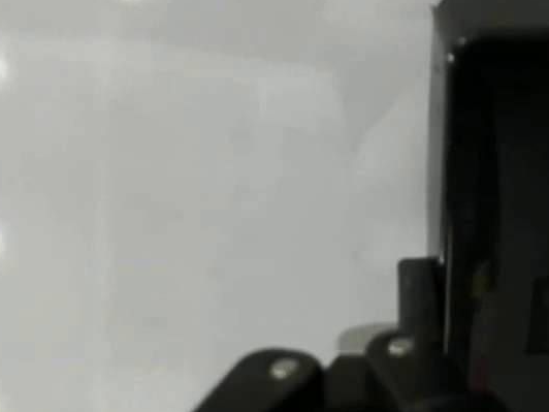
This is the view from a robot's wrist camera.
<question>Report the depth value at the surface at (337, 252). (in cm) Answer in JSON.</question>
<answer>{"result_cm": 23.7}</answer>
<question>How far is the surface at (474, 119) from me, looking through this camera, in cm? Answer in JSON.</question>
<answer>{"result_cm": 12.2}</answer>
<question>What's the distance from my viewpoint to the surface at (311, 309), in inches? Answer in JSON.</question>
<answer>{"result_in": 9.6}</answer>
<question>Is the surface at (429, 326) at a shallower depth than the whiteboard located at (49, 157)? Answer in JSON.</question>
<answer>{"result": true}</answer>
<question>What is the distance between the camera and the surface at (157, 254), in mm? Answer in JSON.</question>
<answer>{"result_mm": 232}</answer>
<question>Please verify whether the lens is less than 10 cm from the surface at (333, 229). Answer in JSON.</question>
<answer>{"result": false}</answer>
